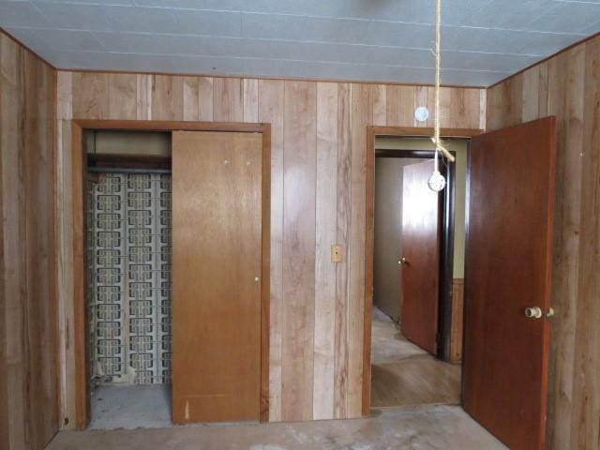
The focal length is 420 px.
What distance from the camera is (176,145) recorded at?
2.72 meters

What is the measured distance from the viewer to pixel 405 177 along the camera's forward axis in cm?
480

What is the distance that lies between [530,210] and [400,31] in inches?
46.1

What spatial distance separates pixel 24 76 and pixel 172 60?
0.78 meters

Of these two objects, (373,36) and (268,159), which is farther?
(268,159)

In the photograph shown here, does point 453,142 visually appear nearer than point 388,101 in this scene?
No

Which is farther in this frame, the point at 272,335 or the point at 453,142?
the point at 453,142

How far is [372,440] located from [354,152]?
6.04 feet

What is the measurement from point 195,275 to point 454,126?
2029 mm

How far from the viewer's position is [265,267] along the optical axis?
9.10ft

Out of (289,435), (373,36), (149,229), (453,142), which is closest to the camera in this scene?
(373,36)

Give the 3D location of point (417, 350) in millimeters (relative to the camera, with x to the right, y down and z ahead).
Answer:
(1206, 1283, 4332)

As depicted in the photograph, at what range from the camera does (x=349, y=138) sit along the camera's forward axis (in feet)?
9.29

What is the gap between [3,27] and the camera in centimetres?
203

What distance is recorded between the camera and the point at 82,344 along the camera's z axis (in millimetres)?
2723

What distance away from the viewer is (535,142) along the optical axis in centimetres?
226

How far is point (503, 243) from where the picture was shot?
8.22 feet

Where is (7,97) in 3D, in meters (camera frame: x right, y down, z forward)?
(-1.46, -0.63, 2.11)

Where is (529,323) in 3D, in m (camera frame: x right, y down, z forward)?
(1.24, 0.54, 2.29)

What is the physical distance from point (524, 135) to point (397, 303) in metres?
3.48

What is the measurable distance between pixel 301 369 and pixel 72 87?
92.5 inches

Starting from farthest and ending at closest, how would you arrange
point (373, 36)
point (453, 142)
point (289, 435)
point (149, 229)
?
1. point (453, 142)
2. point (149, 229)
3. point (289, 435)
4. point (373, 36)

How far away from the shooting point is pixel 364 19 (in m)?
1.91
